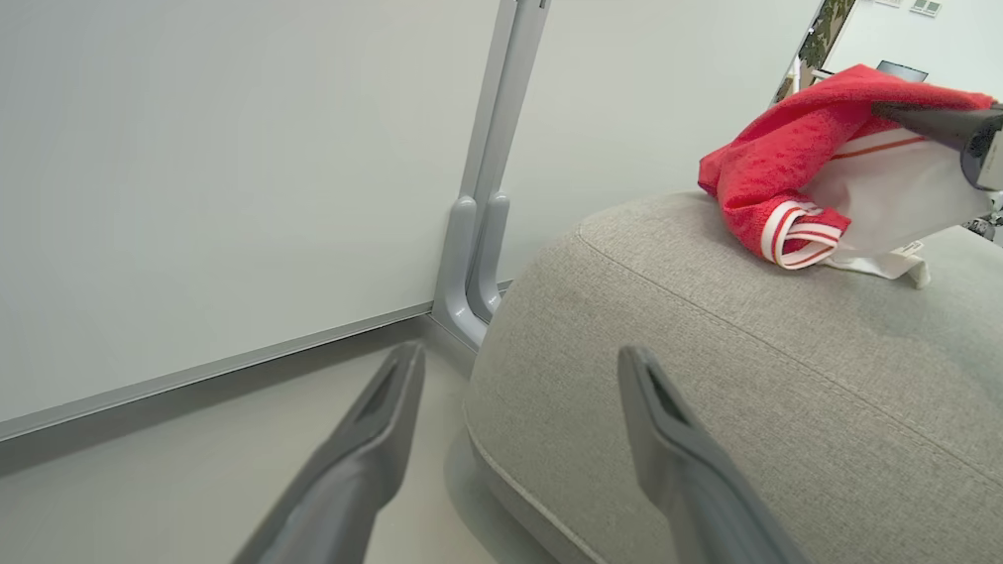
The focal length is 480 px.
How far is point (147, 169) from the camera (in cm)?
35.7
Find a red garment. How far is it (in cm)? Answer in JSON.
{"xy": [755, 174], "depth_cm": 34.0}
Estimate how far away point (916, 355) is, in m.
0.287
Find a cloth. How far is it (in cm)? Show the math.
Pixel: (826, 172)
Edge pixels: (821, 81), (891, 250)
Size in pixels = √((891 - 821)² + (250 - 81)²) = 183 px
Physical size ≈ 12.7 cm
Depth = focal length · physical size / size in pixels = 480 · 12.7 / 183 = 33.3 cm
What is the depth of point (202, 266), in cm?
42.9
